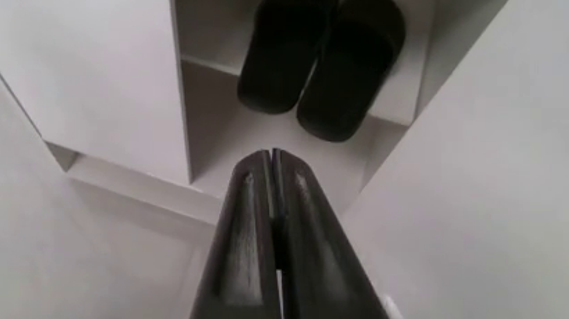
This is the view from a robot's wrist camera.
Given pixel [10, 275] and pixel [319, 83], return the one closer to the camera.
pixel [319, 83]

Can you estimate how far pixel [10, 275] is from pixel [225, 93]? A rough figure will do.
0.55 m

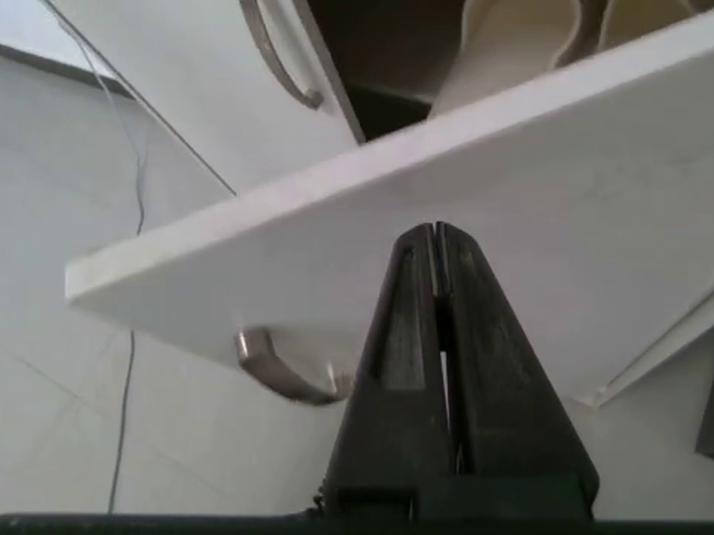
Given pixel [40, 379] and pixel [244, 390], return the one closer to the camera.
pixel [244, 390]

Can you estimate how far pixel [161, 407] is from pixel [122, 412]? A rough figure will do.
0.10 m

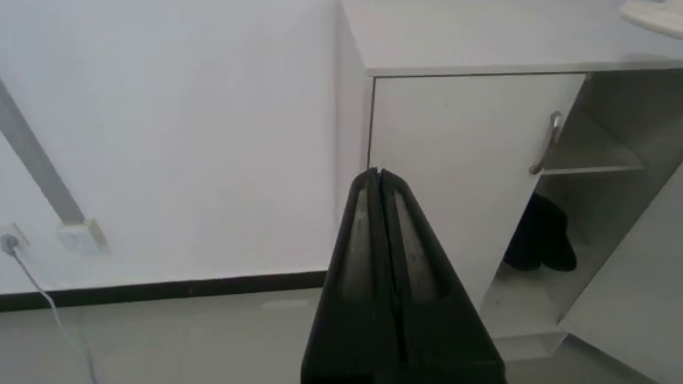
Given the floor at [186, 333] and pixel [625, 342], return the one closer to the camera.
pixel [625, 342]

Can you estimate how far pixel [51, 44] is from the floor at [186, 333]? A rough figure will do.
0.73 m

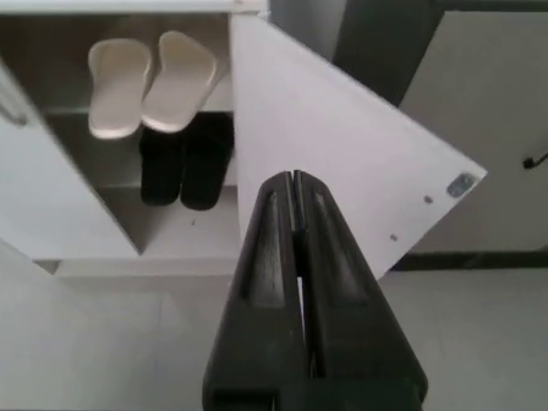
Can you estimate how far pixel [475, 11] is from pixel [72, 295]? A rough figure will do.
1.11 m

